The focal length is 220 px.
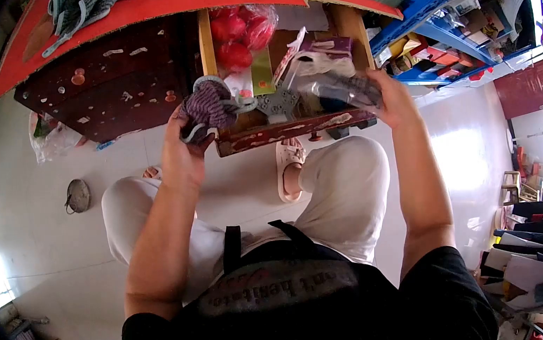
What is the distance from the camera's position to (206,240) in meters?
0.36

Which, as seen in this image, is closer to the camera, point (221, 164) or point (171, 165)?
point (171, 165)

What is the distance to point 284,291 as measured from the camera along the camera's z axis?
0.21 meters

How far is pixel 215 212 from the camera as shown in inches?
28.46

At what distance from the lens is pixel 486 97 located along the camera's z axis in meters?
1.31

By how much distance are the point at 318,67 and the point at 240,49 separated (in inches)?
5.38

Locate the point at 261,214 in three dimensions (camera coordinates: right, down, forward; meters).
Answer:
(-0.037, 0.159, 0.766)

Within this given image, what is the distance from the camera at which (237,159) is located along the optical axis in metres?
0.76

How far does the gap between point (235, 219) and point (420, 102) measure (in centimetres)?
140.3

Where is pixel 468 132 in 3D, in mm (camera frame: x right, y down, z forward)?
(1585, -304, 1179)

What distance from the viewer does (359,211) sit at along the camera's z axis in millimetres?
387

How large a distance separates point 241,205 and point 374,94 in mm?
583

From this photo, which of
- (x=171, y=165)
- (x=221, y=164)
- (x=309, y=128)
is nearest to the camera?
(x=171, y=165)

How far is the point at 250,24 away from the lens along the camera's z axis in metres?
0.32

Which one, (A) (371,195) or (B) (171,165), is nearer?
(B) (171,165)

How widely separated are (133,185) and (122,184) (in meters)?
0.02

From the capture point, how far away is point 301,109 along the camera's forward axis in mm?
447

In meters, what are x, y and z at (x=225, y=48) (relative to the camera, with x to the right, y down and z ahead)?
(-0.082, -0.206, 0.322)

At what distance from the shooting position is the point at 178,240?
27.3 cm

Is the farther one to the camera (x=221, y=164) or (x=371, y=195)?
(x=221, y=164)

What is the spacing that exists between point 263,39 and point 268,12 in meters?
0.06

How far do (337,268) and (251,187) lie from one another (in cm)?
56.2

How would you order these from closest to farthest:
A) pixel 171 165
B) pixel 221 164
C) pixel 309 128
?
pixel 171 165 < pixel 309 128 < pixel 221 164
